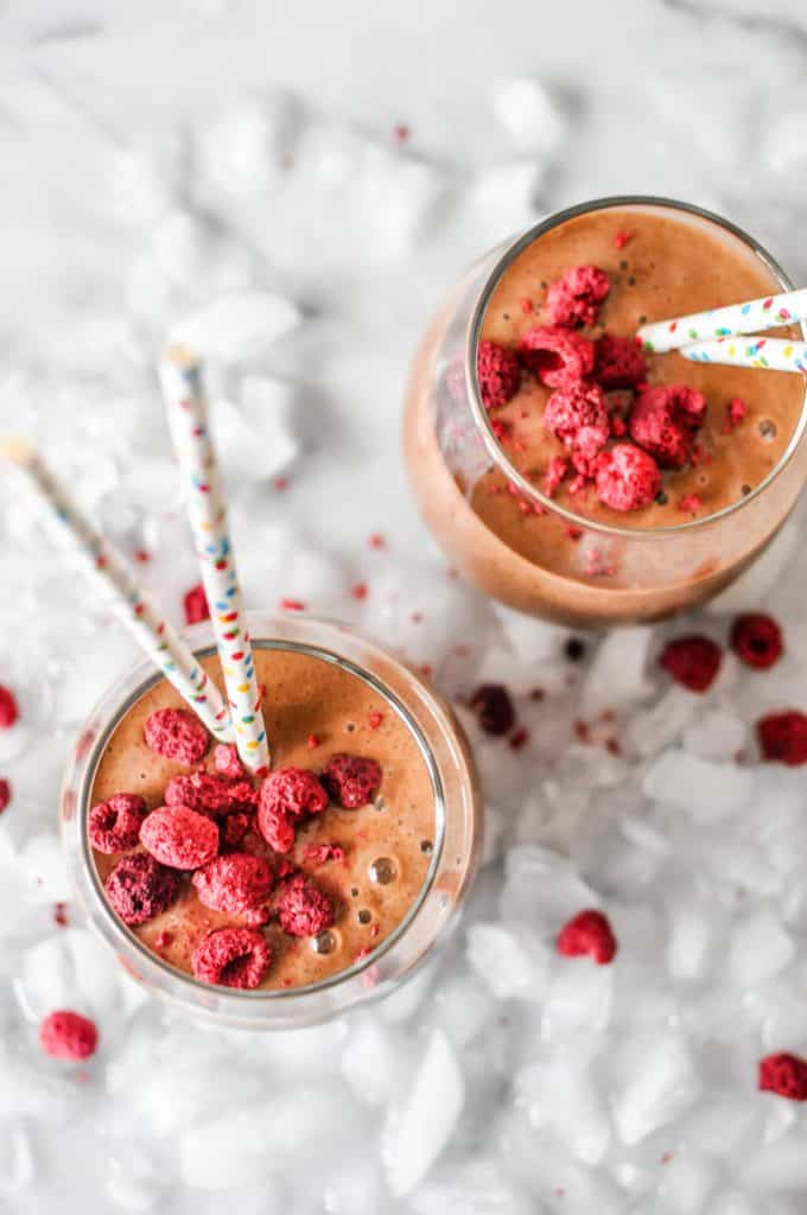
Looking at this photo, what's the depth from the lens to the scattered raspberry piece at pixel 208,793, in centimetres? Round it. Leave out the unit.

43

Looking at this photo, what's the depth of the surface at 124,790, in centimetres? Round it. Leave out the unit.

44

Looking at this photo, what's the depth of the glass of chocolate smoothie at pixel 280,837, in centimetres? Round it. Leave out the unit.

42

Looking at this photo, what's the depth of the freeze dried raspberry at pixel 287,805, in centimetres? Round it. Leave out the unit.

42

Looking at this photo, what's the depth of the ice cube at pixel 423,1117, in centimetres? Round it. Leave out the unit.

49

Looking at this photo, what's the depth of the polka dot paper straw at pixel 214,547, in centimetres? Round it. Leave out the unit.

35

